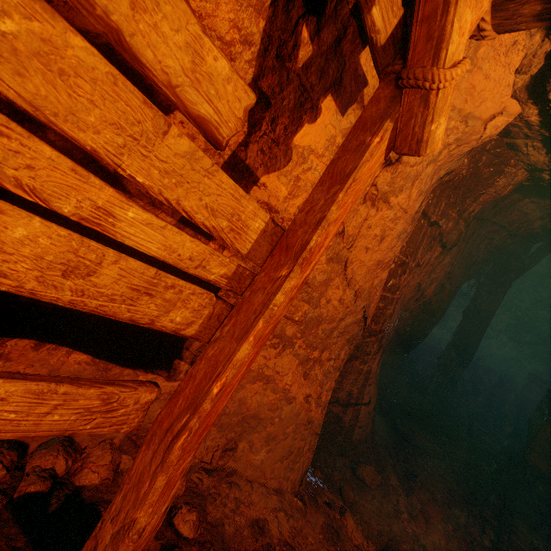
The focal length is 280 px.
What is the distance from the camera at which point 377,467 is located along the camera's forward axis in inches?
150

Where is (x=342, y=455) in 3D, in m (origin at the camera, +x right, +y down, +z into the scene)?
(0.92, 2.50, 3.82)

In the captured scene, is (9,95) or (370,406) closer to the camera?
(9,95)

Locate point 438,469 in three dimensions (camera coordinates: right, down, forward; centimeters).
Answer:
(256, 304, 432)

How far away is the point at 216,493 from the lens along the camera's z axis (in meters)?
2.24

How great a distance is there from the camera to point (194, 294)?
128 centimetres

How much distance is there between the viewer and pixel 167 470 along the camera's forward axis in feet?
3.98

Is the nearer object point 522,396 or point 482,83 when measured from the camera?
point 482,83

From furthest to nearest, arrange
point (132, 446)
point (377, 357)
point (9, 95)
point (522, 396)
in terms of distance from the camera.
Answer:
point (522, 396)
point (377, 357)
point (132, 446)
point (9, 95)

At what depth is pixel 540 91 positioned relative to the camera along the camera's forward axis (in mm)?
2244

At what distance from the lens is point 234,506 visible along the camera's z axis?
226cm

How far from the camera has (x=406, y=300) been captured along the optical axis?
4113 mm

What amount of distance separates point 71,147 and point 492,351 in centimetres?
1281

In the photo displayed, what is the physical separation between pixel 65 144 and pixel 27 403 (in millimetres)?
989

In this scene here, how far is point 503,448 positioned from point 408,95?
270 inches

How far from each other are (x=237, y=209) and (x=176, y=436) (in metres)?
1.05

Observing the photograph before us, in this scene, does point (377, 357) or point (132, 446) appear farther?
point (377, 357)

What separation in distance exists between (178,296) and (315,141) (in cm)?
147

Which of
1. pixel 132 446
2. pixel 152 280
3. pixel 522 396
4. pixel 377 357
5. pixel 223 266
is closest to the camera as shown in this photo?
pixel 152 280

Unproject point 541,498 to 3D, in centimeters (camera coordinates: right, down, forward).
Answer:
(383, 320, 396)

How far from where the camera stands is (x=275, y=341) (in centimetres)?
260

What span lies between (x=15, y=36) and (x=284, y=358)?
2.56 meters

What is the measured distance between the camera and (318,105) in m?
1.83
